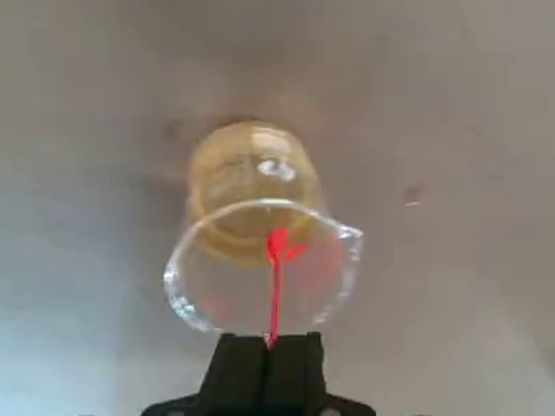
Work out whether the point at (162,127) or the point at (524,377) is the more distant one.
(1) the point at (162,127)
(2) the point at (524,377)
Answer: 2
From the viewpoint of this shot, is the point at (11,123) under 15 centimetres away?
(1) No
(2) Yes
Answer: 1
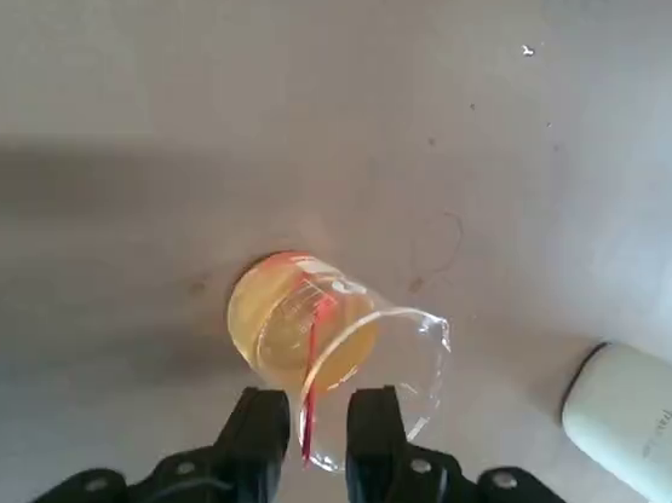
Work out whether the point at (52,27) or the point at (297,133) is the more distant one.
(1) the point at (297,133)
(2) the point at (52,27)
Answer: 1
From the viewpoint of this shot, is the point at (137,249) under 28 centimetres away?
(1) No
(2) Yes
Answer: 2
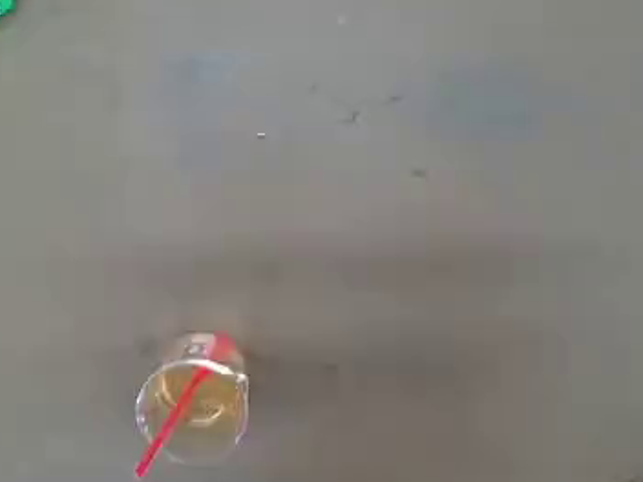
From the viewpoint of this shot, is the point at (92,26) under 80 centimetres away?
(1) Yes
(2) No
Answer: 1
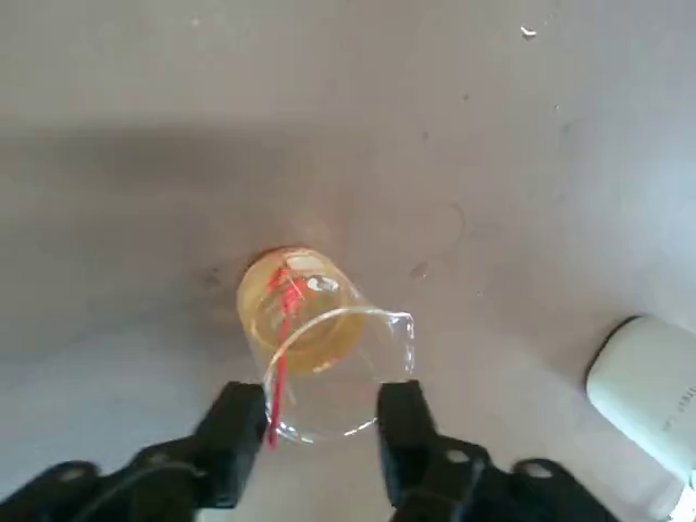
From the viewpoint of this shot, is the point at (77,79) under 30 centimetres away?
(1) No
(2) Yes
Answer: 2
